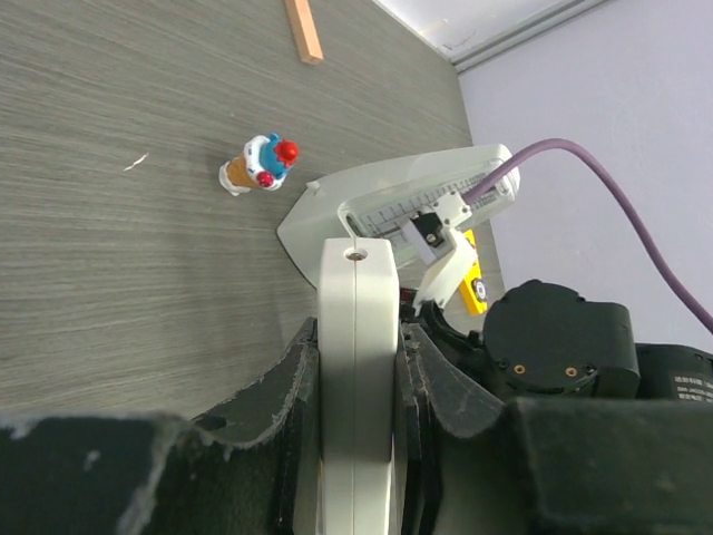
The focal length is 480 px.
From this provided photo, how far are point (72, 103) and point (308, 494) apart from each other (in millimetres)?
321

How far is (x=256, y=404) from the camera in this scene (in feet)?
0.279

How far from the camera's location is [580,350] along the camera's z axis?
21.3 cm

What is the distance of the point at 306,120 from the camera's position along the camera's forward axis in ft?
1.675

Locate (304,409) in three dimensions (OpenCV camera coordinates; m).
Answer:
(-0.009, 0.026, 0.089)

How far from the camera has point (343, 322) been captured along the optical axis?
11.3 cm

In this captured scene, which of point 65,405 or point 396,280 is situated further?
point 65,405

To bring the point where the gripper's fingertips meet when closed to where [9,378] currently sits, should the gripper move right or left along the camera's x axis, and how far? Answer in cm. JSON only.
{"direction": "left", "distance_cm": 18.3}

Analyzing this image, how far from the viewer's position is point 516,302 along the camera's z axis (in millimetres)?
236

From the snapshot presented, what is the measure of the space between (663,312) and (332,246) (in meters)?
0.792

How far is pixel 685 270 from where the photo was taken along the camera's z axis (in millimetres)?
728

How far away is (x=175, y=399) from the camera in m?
0.324

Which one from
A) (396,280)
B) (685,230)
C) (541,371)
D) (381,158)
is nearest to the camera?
(396,280)

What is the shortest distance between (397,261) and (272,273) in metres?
0.111

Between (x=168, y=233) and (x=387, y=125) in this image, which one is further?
(x=387, y=125)

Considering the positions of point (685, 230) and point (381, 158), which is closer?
point (381, 158)

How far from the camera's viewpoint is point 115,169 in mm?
328

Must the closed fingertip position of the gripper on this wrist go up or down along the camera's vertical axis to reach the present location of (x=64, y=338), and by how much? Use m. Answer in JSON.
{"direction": "down", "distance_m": 0.022}

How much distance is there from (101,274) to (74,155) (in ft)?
0.256

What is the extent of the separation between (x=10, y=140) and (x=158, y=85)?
0.399 ft

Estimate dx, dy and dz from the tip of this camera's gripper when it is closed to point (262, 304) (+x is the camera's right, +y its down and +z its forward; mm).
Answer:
(-80, 12, 254)

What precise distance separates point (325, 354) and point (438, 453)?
4.9cm

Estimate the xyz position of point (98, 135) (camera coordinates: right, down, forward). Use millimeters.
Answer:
(-171, -88, 325)

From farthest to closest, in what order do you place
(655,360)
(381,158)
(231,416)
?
(381,158)
(655,360)
(231,416)

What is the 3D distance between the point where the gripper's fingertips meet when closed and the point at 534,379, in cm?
10.3

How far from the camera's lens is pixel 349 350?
0.375 feet

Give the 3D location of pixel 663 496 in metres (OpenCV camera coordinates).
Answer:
(0.020, 0.015, 0.030)
